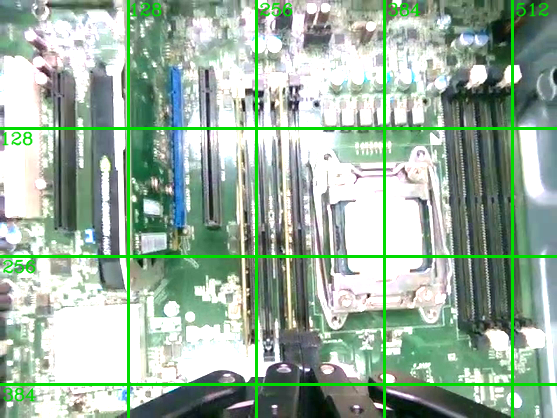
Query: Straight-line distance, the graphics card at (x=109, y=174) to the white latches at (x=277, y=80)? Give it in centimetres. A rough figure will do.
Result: 10 cm
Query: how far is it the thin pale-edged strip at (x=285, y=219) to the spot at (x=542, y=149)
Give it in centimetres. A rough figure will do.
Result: 16 cm
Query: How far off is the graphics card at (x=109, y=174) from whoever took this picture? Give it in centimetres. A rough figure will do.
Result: 13 cm
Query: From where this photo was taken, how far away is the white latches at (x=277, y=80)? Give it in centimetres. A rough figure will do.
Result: 19 cm
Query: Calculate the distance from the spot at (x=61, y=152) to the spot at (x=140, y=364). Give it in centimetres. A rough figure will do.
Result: 12 cm
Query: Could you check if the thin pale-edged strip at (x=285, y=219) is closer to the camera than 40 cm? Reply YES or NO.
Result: YES
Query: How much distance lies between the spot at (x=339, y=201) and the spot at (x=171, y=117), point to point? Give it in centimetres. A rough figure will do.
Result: 10 cm
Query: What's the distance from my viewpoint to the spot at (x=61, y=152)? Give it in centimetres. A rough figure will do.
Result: 19 cm
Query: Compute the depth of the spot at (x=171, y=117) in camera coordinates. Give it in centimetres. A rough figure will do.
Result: 19 cm
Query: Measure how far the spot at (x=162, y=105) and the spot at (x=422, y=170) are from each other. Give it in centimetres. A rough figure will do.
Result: 15 cm
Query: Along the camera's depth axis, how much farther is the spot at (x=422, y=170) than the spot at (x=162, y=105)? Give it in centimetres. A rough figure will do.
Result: 3 cm
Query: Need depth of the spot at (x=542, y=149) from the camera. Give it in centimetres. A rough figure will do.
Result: 20 cm
